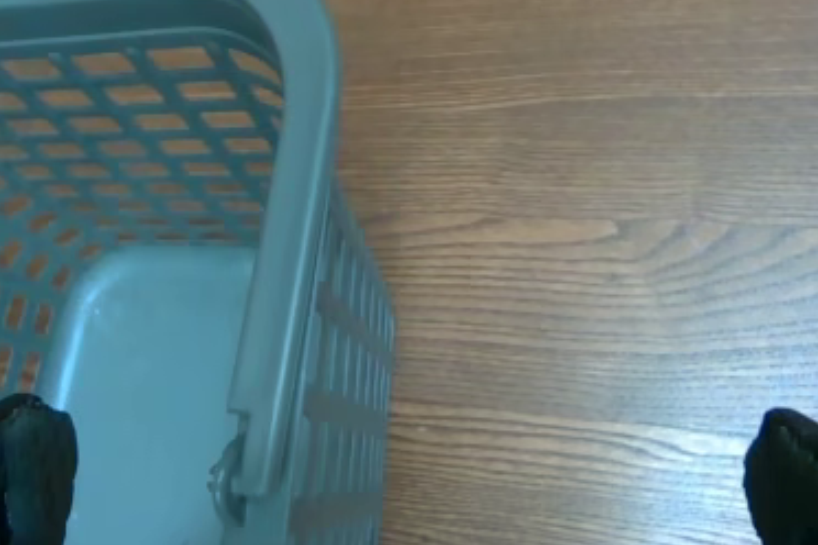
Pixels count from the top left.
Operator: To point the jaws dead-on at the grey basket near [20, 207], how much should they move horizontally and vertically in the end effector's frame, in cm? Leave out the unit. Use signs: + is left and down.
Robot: 22.6, 12.4
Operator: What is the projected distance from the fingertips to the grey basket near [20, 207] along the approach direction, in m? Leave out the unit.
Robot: 0.301
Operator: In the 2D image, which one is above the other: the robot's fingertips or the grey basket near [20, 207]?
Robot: the grey basket near [20, 207]
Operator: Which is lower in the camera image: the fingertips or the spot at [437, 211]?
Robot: the fingertips
